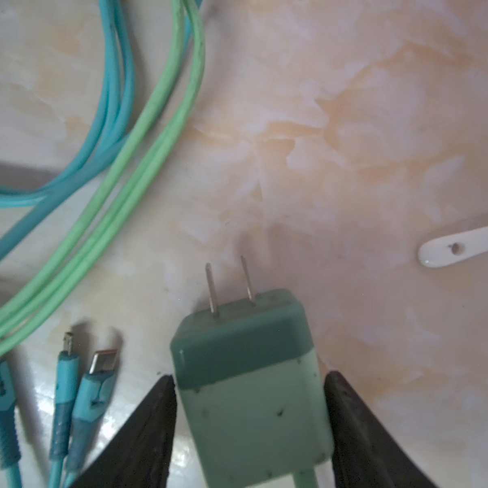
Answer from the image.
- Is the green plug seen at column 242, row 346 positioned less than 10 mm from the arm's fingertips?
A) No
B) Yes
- A
